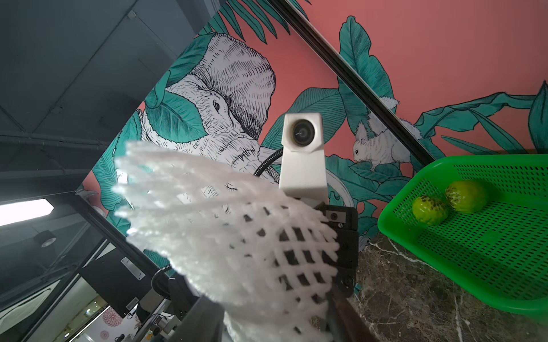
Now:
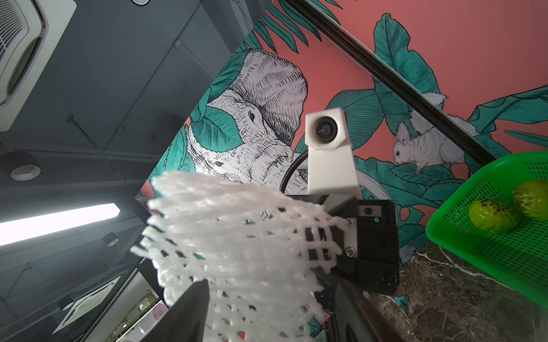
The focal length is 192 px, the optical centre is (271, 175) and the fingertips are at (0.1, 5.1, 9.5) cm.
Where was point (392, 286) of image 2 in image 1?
[349, 289]
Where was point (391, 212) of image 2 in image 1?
[354, 219]
